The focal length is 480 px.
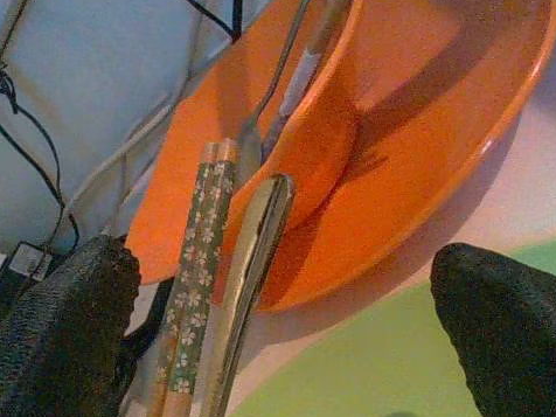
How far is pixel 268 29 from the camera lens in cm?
29.9

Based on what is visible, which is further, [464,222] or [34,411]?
[464,222]

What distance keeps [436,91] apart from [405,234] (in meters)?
0.082

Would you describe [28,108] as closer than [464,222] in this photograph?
No

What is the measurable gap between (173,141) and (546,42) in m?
0.238

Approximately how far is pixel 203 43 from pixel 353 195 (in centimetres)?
24.7

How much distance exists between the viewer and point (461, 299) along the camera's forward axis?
0.090 metres

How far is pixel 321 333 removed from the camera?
0.192 m

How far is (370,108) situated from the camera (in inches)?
9.74

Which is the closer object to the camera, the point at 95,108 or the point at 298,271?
the point at 298,271

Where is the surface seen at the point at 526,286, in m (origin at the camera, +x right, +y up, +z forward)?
(0.039, -0.012, 0.076)

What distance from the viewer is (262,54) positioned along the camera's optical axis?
0.985 ft

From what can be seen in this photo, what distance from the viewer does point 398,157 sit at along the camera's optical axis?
0.207 metres

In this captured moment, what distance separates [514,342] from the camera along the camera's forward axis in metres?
0.075

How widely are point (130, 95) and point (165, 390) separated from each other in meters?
0.349

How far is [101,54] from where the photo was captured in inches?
15.47

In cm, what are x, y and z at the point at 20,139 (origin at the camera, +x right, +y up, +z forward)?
(-23.9, 6.4, 42.3)

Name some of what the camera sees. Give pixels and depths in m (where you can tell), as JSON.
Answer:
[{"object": "flower-patterned chopstick", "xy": [194, 285], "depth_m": 0.126}, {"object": "fork", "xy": [250, 146]}, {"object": "metal handle", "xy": [249, 285], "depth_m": 0.115}, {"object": "orange bowl", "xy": [417, 76], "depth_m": 0.230}]
